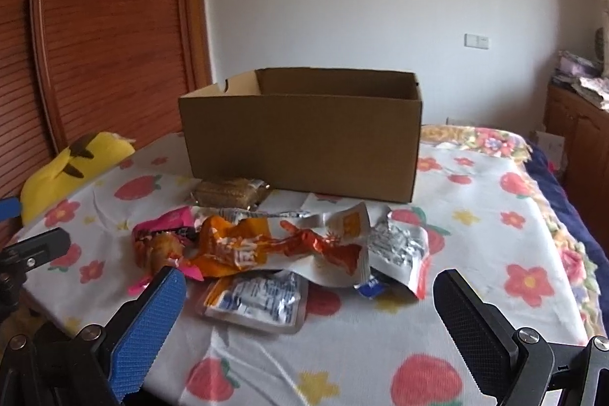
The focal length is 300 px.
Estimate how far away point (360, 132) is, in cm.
31.7
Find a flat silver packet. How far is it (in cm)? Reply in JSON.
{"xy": [258, 298], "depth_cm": 21.1}
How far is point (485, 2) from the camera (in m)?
1.450
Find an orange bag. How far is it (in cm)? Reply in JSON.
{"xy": [239, 249], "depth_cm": 23.7}
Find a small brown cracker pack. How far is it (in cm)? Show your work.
Pixel: (229, 191)
Endpoints: (193, 190), (267, 195)
Span in pixels = sqrt((267 - 193)^2 + (195 - 190)^2) = 74 px
Real span: about 9.2 cm
Depth = focal length * real span / span in pixels = 300 * 9.2 / 74 = 37.3 cm
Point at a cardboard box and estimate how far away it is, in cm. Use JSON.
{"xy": [303, 141], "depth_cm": 34.1}
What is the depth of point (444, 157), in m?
0.454
